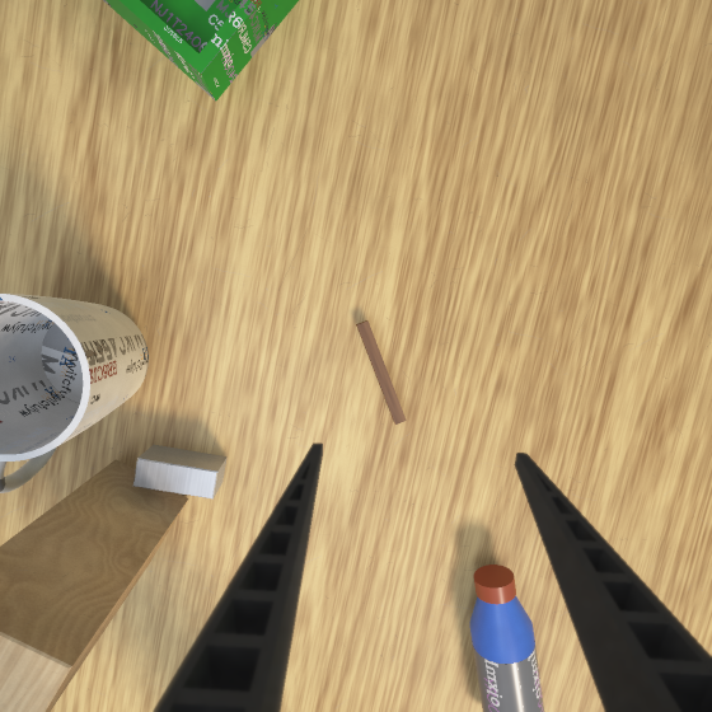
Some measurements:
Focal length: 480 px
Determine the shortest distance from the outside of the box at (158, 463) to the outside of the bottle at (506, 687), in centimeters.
20.5

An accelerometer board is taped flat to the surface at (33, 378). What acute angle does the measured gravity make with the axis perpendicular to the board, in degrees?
85

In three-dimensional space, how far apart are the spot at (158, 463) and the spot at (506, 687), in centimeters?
30.0

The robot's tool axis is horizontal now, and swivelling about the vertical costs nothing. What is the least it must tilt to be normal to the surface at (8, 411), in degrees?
3

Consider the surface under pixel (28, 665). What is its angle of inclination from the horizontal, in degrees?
0

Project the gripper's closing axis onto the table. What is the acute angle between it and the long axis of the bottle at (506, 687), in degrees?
78

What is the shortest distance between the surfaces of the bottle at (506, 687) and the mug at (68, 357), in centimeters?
28.7

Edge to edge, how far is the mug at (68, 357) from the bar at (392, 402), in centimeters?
15.4

